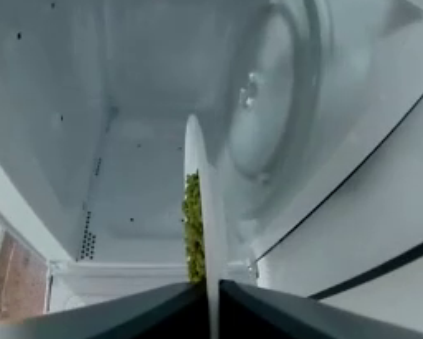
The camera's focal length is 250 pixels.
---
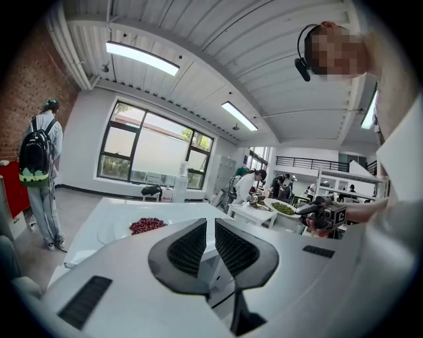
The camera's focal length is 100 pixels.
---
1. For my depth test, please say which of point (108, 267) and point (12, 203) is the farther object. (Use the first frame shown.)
point (108, 267)
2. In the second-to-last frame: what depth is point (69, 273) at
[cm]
about 24.2 centimeters
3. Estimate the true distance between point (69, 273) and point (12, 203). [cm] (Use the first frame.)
about 11.5 centimeters
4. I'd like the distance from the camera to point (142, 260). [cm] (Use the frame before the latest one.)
about 26.8 centimeters
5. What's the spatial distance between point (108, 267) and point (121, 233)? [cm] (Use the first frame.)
about 4.4 centimeters
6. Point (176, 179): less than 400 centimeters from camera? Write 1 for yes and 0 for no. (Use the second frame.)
1
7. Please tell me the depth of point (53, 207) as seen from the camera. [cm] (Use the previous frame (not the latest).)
about 21.4 centimeters
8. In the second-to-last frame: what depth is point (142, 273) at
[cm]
about 26.3 centimeters
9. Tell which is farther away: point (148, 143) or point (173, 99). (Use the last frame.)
point (148, 143)
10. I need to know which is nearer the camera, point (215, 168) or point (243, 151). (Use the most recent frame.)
point (215, 168)
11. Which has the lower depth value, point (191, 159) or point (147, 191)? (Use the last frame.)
point (147, 191)
